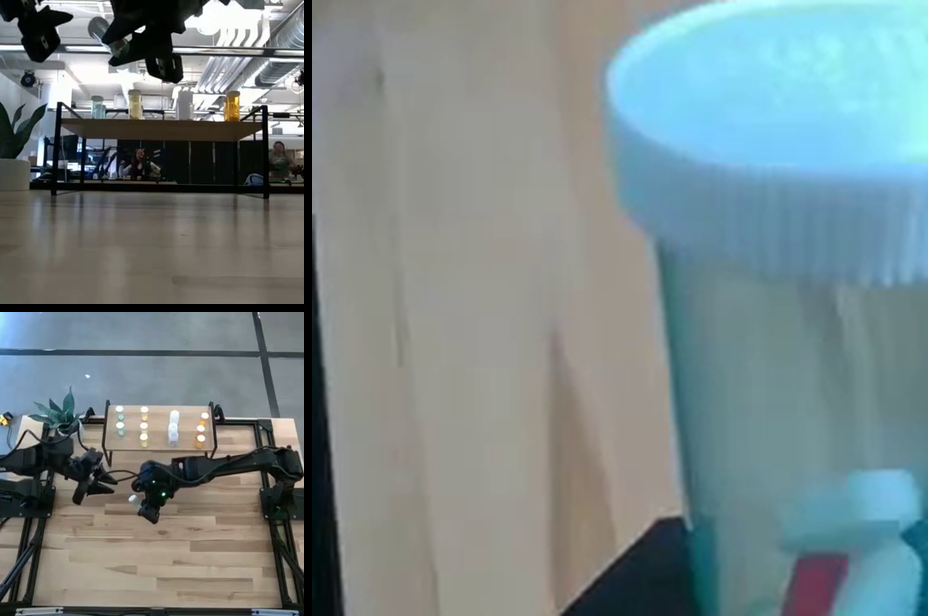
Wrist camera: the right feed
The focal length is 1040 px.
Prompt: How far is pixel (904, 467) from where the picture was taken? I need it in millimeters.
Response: about 70 mm

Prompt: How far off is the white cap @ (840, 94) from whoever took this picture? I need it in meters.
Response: about 0.065 m

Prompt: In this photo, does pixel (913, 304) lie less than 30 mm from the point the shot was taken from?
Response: nope

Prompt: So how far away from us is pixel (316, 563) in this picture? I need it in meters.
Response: about 0.409 m

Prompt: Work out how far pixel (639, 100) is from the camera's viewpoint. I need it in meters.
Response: about 0.067 m

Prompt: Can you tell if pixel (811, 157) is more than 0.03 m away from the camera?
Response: yep

